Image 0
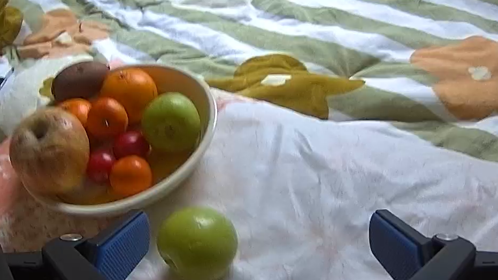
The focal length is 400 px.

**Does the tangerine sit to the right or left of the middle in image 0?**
Left.

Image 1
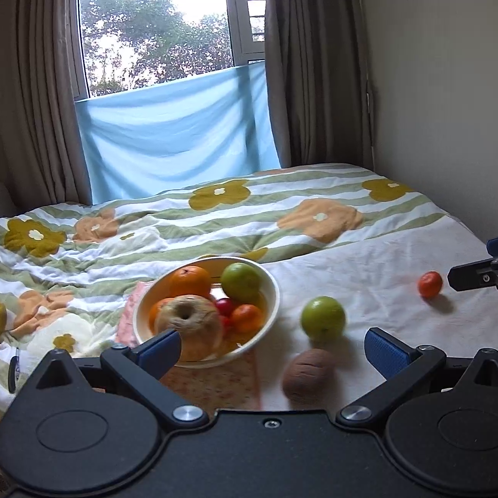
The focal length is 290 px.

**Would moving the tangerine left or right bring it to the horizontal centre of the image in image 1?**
Left.

